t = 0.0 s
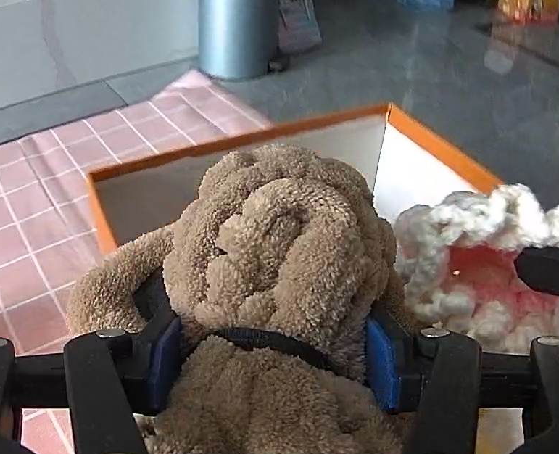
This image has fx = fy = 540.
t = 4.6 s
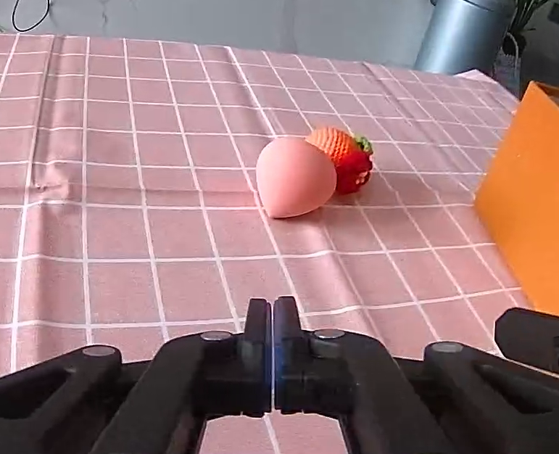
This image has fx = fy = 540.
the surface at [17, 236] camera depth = 29 cm.
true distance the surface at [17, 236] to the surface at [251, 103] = 25 cm.
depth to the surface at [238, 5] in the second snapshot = 148 cm.
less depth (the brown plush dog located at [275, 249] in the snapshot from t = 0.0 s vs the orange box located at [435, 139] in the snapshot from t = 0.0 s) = The brown plush dog.
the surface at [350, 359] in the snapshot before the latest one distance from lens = 12 cm.
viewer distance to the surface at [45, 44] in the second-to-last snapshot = 135 cm.
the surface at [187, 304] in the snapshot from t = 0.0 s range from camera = 13 cm.
